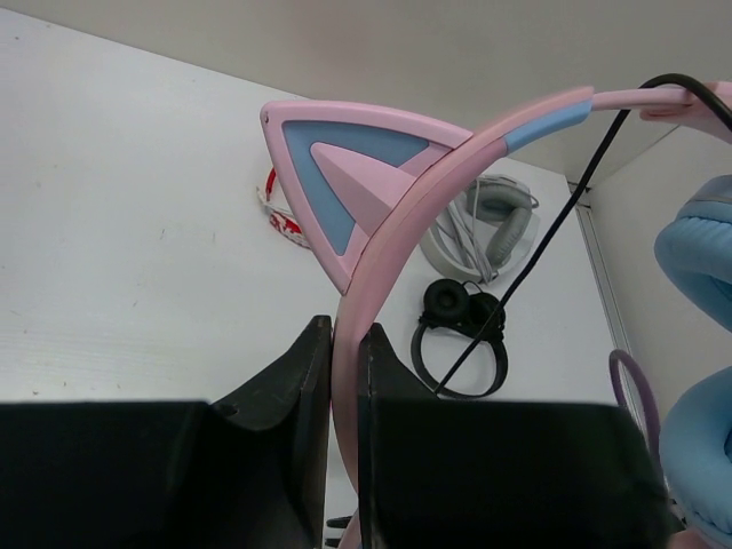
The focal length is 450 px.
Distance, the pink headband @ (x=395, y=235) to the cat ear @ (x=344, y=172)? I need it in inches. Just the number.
0.8
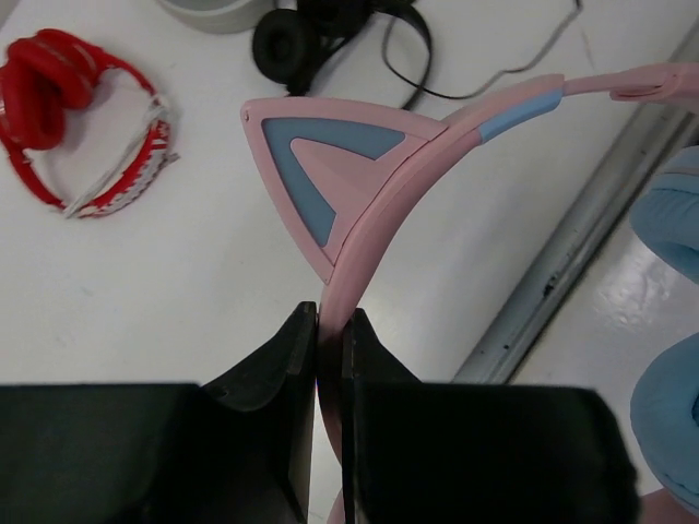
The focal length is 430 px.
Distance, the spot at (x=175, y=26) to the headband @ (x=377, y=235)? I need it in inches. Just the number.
20.2
